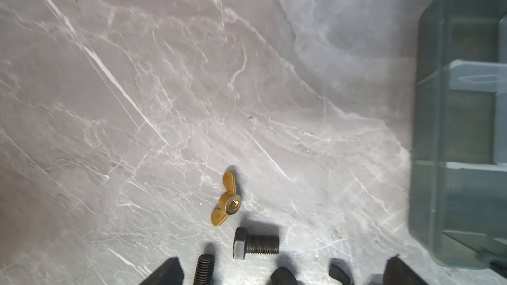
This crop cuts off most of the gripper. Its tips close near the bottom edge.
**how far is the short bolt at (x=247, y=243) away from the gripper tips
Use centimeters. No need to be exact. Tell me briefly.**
roughly 11 cm

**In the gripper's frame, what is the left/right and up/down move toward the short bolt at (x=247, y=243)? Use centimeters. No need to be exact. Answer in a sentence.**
Aligning the claw with the short bolt at (x=247, y=243) in the gripper's frame takes 3 cm to the left and 7 cm down.

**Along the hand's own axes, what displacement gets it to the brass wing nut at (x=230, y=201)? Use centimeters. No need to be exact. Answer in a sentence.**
Go 5 cm to the left, 4 cm down and 9 cm forward.

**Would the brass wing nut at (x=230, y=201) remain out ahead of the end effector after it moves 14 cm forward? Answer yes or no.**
No

